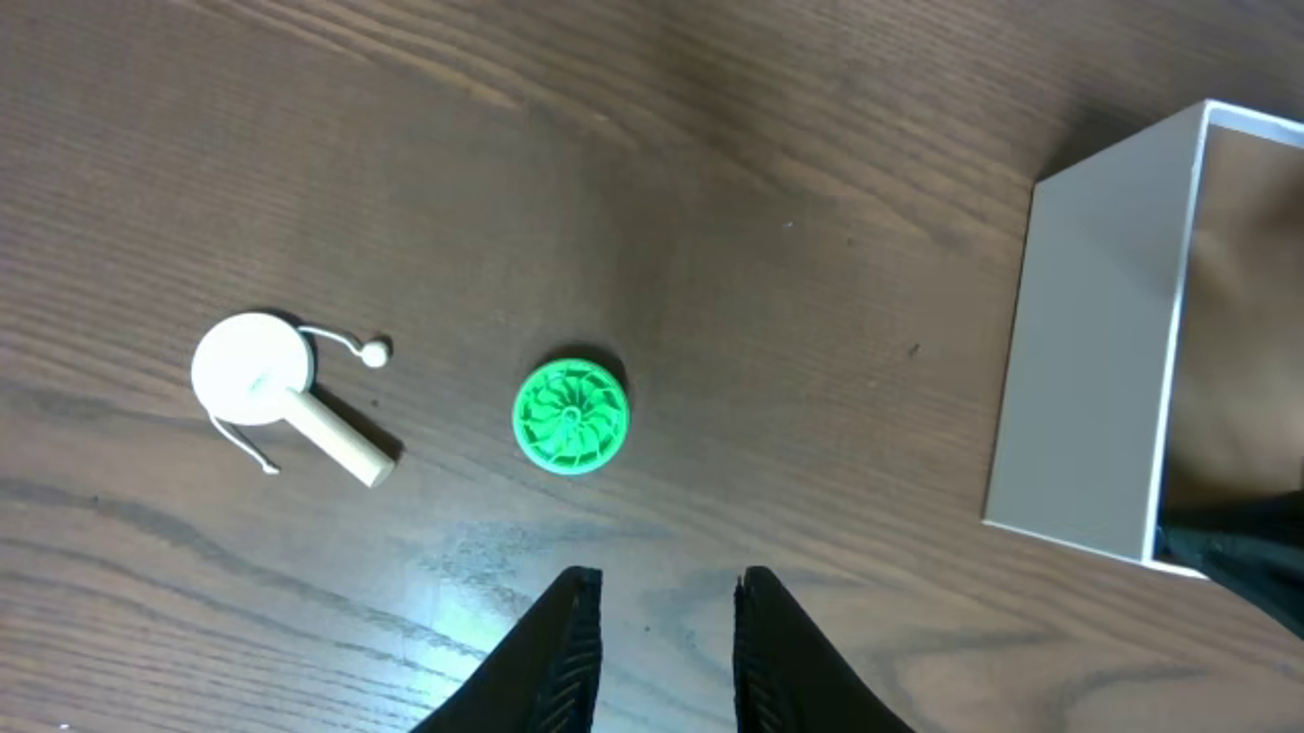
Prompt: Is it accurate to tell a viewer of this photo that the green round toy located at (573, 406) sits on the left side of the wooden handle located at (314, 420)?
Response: No.

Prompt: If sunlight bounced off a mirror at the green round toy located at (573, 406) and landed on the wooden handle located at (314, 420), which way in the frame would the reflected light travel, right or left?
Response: Left.

